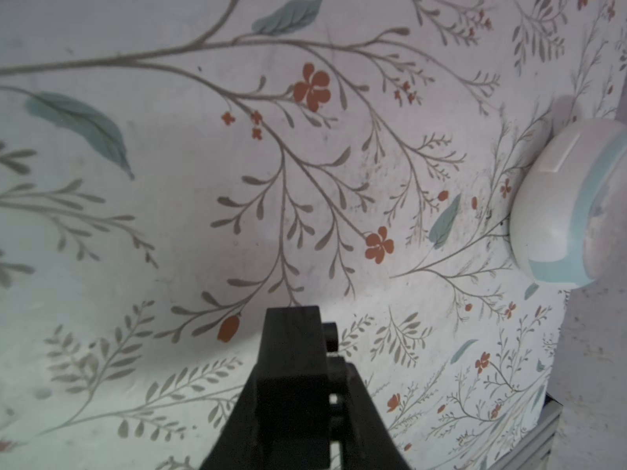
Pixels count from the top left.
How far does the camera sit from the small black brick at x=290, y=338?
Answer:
8.9 cm
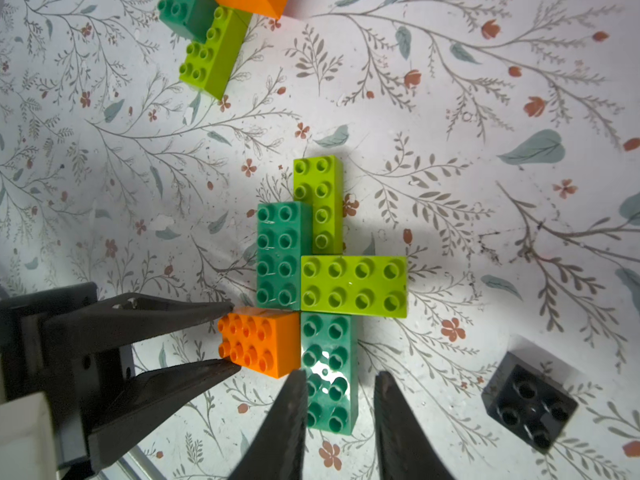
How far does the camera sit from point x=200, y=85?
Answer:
23.0 cm
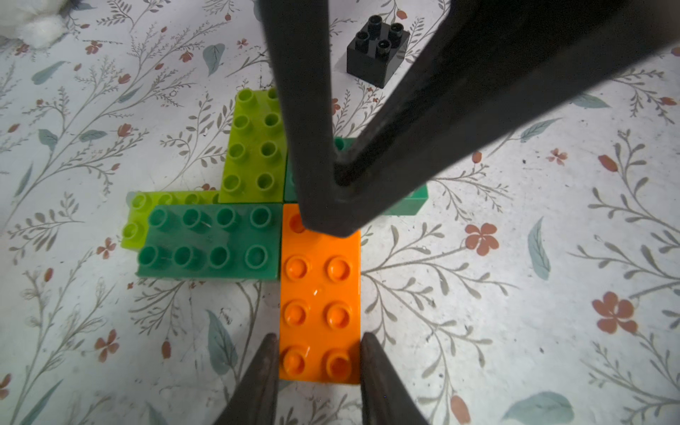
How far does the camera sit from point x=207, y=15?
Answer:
21.1 cm
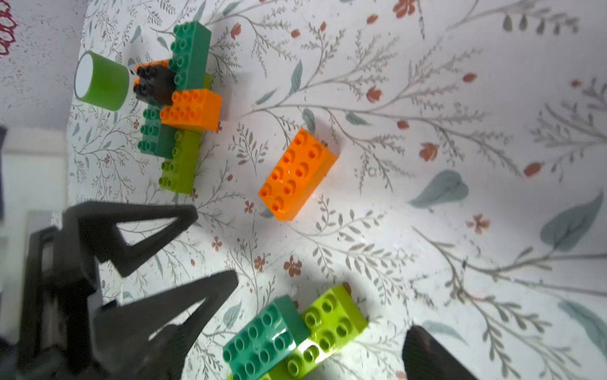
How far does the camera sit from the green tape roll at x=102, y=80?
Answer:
32.9 cm
